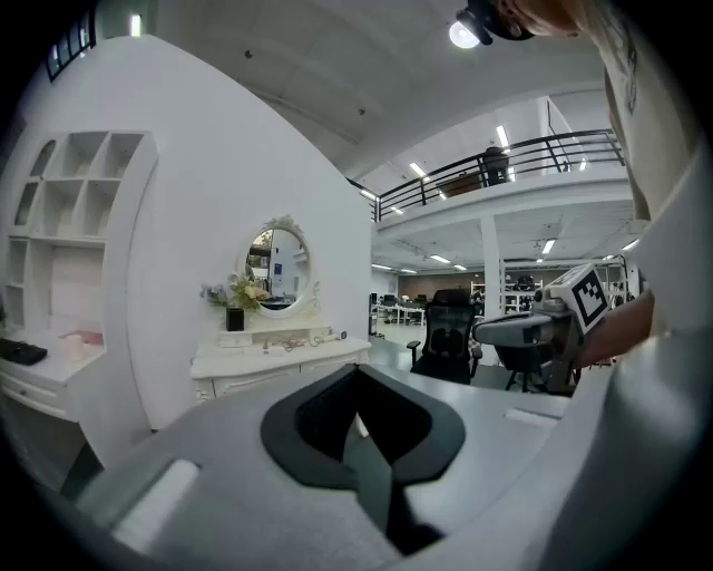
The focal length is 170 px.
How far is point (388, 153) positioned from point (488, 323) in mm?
5027

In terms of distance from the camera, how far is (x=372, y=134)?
138.50 inches

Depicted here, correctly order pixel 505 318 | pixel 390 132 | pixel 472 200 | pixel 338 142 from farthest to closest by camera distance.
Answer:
pixel 338 142
pixel 390 132
pixel 472 200
pixel 505 318

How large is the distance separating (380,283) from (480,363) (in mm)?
3579

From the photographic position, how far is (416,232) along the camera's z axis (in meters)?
3.62

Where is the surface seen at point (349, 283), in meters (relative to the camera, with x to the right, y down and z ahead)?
(-0.073, 0.012, 1.559)

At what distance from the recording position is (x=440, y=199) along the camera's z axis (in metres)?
3.23

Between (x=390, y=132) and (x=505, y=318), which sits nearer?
(x=505, y=318)

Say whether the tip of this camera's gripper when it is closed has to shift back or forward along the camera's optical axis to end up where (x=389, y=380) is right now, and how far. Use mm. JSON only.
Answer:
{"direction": "back", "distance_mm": 29}

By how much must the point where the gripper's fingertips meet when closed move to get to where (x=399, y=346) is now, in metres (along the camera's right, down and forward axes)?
(1.031, 1.514, 3.807)

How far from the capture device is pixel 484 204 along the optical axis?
2355 millimetres

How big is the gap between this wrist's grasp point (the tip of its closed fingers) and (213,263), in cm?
114.6

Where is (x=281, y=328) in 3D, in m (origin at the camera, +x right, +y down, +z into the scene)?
(-0.495, 0.300, 1.025)

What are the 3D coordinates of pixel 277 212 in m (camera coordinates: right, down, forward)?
(-0.571, -0.507, 1.099)

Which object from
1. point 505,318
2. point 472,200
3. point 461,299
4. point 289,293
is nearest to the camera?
point 505,318

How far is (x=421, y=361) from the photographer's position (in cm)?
154.7

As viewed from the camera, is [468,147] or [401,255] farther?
[401,255]

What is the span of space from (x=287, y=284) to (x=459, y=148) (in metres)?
4.85

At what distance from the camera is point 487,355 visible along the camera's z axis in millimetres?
2451

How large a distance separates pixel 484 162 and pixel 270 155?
373.4 centimetres

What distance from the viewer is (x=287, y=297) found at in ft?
3.89

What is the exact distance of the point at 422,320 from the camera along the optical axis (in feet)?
19.71

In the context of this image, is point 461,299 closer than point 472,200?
Yes

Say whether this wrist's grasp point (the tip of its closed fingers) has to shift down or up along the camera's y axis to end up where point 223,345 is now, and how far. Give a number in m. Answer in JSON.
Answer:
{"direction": "down", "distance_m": 0.297}

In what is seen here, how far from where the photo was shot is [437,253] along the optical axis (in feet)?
16.25

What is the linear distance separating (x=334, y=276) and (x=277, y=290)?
1.615 ft

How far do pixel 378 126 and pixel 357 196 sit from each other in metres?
3.39
